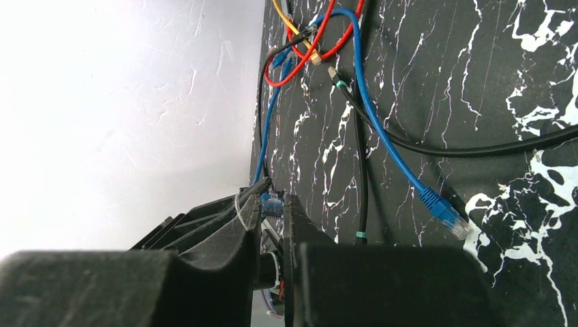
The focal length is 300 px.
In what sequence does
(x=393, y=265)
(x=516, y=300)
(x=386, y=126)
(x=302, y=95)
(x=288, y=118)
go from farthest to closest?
(x=288, y=118) → (x=302, y=95) → (x=386, y=126) → (x=516, y=300) → (x=393, y=265)

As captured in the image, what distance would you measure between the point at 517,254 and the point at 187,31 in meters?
0.688

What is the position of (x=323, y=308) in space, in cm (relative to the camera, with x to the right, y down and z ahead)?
(0.3, 1.4, 2.9)

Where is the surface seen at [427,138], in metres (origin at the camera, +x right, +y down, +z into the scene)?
(0.115, -0.023, 0.245)

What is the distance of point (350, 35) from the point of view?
34.9 centimetres

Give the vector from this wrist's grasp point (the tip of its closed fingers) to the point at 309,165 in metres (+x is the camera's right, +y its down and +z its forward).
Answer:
(0.038, -0.020, 0.293)

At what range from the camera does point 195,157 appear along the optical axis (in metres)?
0.731

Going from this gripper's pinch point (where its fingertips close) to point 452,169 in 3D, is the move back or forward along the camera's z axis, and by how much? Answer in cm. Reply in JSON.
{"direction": "forward", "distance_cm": 7.4}

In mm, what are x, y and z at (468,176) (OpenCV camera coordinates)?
(129, 7, 211)

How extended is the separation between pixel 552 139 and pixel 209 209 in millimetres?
225

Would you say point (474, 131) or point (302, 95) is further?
point (302, 95)

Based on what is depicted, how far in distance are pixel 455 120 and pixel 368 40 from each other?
0.146 m

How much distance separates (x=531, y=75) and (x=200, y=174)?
68.5 cm

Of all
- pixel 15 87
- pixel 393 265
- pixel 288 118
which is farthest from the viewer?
pixel 15 87

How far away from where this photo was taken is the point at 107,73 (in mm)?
613

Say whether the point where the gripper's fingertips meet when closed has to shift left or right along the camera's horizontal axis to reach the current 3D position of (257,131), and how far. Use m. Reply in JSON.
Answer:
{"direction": "left", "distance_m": 0.066}

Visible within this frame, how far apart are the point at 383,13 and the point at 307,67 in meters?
0.170

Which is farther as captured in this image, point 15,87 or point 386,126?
point 15,87

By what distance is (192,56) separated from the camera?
664mm

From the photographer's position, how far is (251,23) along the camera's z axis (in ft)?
2.268

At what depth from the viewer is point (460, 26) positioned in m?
0.217

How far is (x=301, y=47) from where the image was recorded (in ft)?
1.540

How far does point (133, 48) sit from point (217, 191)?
37.9 cm

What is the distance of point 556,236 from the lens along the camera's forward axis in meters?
0.163

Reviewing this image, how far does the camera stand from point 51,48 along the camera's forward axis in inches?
22.33

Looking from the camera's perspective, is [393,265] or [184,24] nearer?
[393,265]

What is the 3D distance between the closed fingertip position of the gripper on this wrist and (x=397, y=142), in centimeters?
15.3
